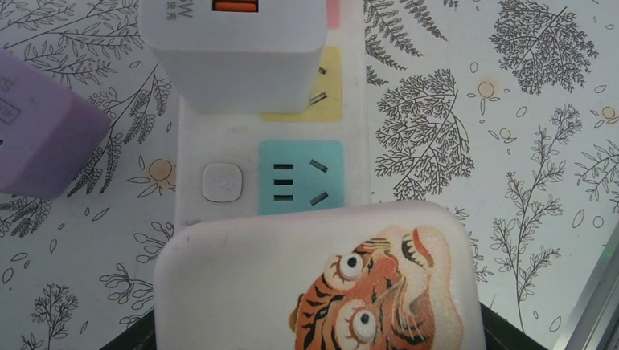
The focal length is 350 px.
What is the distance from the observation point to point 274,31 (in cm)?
9.5

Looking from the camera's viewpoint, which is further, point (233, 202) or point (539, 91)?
point (539, 91)

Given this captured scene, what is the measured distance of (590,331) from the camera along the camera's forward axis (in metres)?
0.17

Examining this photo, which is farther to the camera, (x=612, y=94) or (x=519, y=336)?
(x=612, y=94)

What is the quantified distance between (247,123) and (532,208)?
0.496 ft

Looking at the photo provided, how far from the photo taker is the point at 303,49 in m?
0.10

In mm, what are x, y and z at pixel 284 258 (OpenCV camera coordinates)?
(-4, 14, 59)

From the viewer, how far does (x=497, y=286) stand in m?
0.17

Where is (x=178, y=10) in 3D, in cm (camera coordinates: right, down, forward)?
(-3.5, -4.4, 9.2)

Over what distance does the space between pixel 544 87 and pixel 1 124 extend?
25.6 centimetres

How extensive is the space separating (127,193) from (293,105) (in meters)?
0.09

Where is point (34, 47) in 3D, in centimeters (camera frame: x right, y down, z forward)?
(-13.3, -6.2, 16.9)

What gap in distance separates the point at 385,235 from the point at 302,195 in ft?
0.26

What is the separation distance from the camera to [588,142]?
0.19 metres

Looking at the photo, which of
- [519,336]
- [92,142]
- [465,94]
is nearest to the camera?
[519,336]

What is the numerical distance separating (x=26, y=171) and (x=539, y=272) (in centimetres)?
23.4

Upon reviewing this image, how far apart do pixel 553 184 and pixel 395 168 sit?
87 mm

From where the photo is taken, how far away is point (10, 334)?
15.0 centimetres

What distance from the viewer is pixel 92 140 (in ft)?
0.52

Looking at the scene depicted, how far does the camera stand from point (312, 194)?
138 mm

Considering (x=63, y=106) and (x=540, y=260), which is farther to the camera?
(x=540, y=260)

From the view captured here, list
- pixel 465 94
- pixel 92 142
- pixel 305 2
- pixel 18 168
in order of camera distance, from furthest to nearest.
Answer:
pixel 465 94 → pixel 92 142 → pixel 18 168 → pixel 305 2

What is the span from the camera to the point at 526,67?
0.19 m
